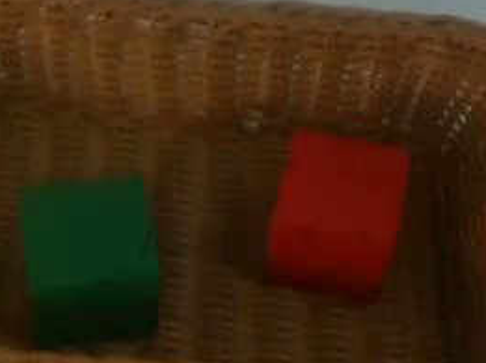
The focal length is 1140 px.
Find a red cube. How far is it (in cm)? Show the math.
Position in the image: (341, 200)
Edges: (322, 291), (352, 138)
Apparent span = sqrt((352 - 322)^2 + (291 - 138)^2) = 156 px
True span: about 6.5 cm
Depth = focal length * true span / apparent span = 1140 * 6.5 / 156 = 47.5 cm
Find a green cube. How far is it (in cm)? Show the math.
Position in the image: (88, 233)
Edges: (82, 182), (101, 341)
Apparent span = sqrt((101 - 82)^2 + (341 - 182)^2) = 160 px
True span: about 6.4 cm
Depth = focal length * true span / apparent span = 1140 * 6.4 / 160 = 45.6 cm
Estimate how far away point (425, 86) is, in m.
0.516
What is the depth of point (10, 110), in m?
0.523
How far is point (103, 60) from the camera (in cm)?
50.9
